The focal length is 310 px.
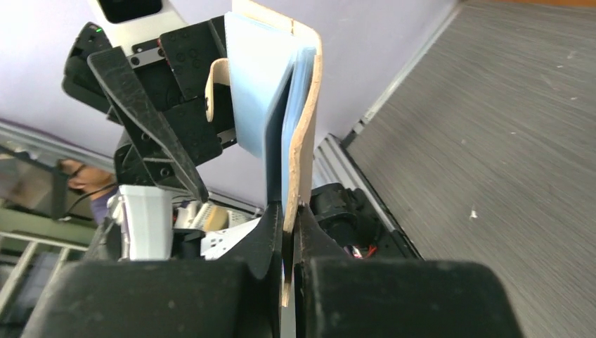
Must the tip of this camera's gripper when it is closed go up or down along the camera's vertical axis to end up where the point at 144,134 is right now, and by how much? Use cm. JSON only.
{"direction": "up", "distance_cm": 4.5}

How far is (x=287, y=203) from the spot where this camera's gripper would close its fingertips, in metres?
0.037

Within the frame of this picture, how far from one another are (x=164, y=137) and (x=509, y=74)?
1.657ft

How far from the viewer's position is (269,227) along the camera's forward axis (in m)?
0.107

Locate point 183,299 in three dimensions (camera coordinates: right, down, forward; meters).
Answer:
(-0.012, 0.013, 0.032)

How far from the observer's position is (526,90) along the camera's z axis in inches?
16.92

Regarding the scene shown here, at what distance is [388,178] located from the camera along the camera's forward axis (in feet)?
1.902

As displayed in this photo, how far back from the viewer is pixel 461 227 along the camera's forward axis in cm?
43.7

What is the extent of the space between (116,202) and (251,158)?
0.323 metres

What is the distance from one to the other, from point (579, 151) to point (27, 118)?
0.882 metres

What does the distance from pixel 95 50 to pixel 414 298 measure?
30.8 centimetres

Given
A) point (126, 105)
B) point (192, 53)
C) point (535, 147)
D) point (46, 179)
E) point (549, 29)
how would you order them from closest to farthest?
point (126, 105) < point (192, 53) < point (535, 147) < point (549, 29) < point (46, 179)

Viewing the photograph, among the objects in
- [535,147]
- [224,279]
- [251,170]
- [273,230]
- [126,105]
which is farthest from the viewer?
[251,170]

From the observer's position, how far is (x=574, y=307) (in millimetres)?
315

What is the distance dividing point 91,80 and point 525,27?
58.8 cm

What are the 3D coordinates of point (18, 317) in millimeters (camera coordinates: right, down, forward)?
(-2722, 1423, 2978)

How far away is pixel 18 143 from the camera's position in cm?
58.5

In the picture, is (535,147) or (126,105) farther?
(535,147)

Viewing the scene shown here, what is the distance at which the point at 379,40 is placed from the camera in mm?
673

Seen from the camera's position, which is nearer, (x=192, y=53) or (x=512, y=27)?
(x=192, y=53)

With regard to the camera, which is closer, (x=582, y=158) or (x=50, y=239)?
(x=582, y=158)

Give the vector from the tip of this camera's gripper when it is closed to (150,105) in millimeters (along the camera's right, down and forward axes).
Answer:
(-90, -61, 46)

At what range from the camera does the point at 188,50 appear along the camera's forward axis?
224mm

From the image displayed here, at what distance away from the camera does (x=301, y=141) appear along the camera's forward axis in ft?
0.351

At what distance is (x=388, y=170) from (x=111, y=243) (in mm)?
563

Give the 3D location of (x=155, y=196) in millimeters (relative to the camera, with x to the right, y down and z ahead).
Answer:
(-169, 28, 370)

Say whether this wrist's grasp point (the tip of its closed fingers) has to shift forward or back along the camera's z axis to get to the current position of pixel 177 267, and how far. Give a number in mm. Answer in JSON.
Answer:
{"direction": "back", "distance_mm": 115}
